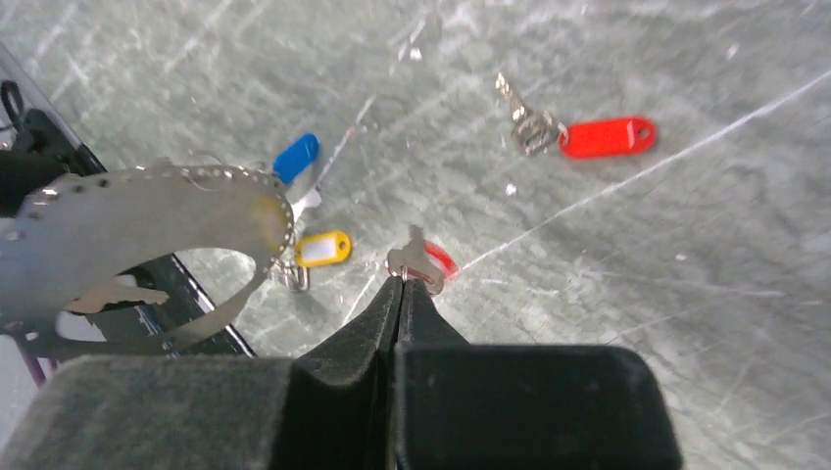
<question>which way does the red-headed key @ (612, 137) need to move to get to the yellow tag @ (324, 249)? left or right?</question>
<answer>Left</answer>
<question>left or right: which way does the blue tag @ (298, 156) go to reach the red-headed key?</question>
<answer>Right</answer>
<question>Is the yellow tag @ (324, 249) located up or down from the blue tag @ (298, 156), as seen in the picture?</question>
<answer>Down</answer>
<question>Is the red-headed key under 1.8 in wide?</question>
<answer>Yes</answer>
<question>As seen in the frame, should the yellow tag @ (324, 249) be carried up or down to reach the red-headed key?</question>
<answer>Up</answer>
